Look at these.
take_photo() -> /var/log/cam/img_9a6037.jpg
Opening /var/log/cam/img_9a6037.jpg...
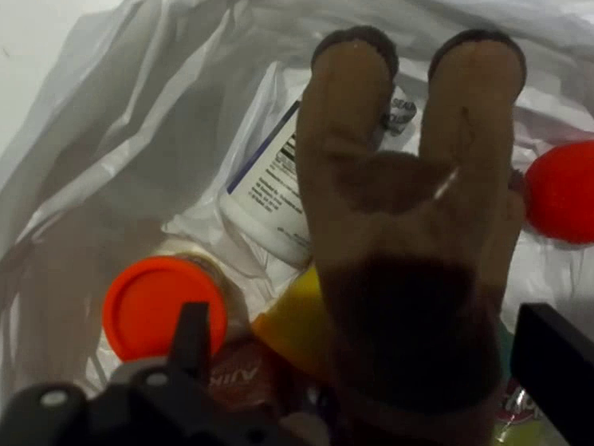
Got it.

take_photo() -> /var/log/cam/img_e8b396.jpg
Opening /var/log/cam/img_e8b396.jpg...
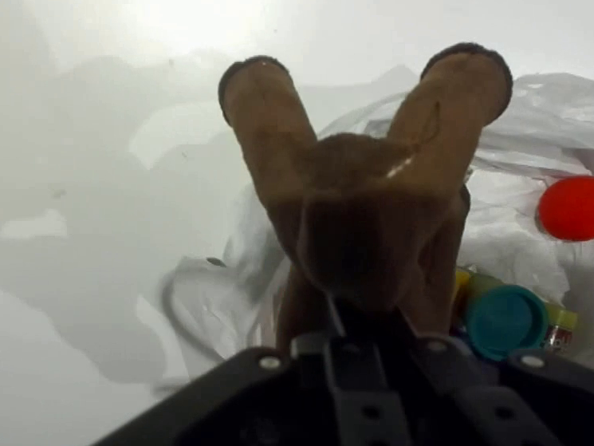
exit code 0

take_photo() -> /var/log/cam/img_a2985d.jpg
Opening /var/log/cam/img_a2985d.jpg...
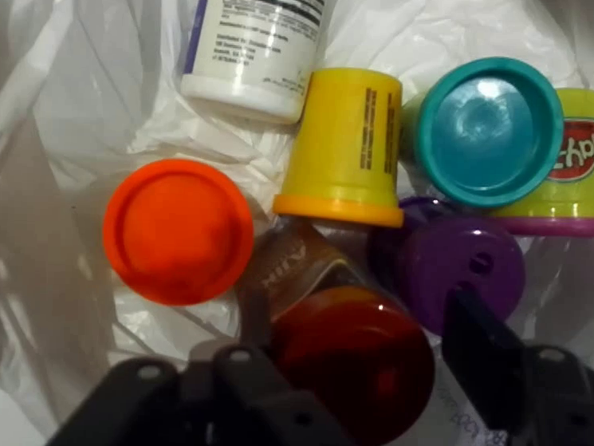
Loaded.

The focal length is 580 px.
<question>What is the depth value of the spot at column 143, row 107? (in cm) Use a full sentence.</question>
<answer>Measured from the camera, the spot at column 143, row 107 is 22.5cm away.</answer>
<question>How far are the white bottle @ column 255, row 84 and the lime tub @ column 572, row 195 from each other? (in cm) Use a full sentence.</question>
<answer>The Euclidean distance from the white bottle @ column 255, row 84 to the lime tub @ column 572, row 195 measures 12.4cm.</answer>
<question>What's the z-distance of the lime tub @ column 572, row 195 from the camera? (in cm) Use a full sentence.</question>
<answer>The estimated depth of the lime tub @ column 572, row 195 from the camera is 22.5cm.</answer>
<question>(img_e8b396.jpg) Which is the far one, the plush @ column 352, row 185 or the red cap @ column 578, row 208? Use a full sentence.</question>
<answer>Between the plush @ column 352, row 185 and the red cap @ column 578, row 208, the more distant from the lens is the red cap.</answer>
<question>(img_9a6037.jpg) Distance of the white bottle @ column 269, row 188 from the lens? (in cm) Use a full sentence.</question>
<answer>The photo places the white bottle @ column 269, row 188 at a depth of 23.3cm.</answer>
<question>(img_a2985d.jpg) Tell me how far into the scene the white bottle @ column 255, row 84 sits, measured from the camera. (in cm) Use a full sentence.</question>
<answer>The range from the camera to the white bottle @ column 255, row 84 is 19.9cm.</answer>
